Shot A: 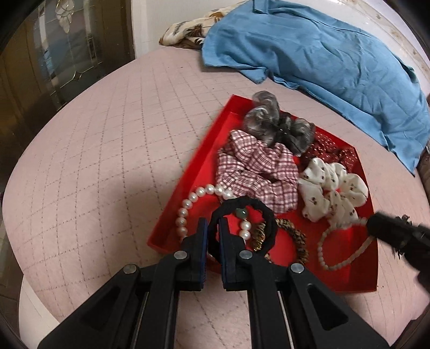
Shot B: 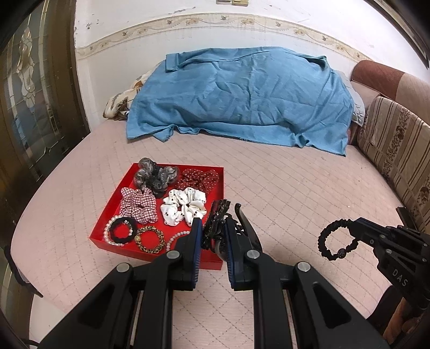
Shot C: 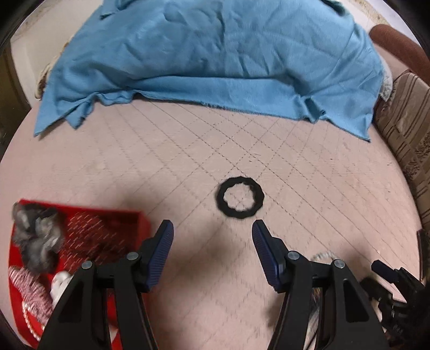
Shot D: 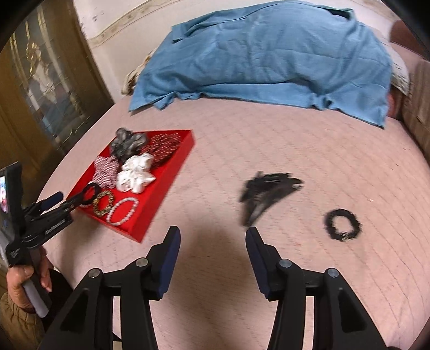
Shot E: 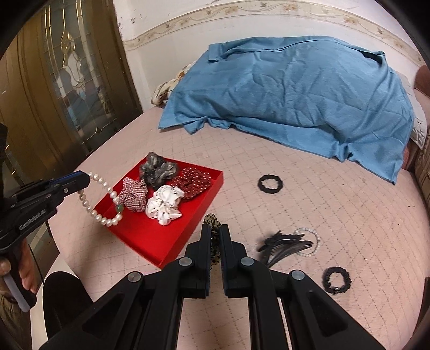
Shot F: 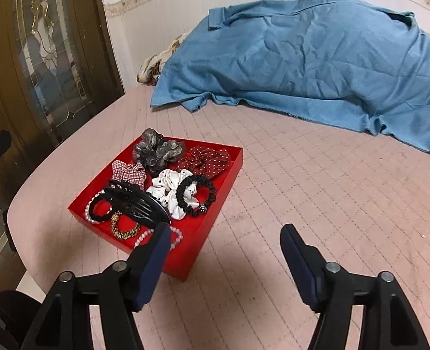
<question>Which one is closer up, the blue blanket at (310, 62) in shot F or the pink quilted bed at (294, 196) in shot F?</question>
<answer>the pink quilted bed</answer>
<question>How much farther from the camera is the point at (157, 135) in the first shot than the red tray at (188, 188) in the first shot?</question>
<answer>5.7 cm</answer>
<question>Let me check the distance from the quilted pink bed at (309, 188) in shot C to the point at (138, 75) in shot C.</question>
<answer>38.1 cm</answer>
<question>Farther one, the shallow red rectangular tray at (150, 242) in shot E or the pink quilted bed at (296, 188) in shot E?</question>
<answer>the pink quilted bed</answer>
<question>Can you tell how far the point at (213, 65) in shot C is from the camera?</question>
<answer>26.9 cm</answer>
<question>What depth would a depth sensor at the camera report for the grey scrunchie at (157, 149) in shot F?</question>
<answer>33.7 cm</answer>
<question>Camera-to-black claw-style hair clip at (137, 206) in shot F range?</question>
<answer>26.3 cm</answer>
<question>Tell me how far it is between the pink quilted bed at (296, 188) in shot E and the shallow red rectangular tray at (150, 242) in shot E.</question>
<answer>32.6 cm</answer>
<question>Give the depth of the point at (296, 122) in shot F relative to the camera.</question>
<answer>46.2 cm</answer>
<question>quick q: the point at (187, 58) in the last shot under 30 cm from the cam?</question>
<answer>no</answer>
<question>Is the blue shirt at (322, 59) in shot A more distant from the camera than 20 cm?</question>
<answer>yes</answer>
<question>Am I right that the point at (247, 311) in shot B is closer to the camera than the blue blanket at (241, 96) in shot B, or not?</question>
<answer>yes</answer>
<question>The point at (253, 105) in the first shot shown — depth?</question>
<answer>19.8 cm</answer>
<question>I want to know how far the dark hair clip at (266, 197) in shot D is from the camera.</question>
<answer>20.8 cm</answer>
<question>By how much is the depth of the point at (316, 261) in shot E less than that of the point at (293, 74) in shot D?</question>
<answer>17.6 cm</answer>
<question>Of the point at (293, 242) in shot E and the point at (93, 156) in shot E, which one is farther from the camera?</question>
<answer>the point at (93, 156) in shot E</answer>
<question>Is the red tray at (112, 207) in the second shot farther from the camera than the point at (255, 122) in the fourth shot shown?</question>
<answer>no</answer>
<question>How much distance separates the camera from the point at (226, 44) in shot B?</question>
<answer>65.8 cm</answer>
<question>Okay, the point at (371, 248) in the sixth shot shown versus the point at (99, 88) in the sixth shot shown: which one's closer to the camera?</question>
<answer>the point at (371, 248) in the sixth shot shown</answer>
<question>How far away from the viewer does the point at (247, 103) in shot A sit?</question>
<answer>23.2 cm</answer>
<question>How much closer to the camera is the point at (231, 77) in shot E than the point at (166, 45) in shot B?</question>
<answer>14.3 cm</answer>
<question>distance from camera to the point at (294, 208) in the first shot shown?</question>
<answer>14.3 cm</answer>
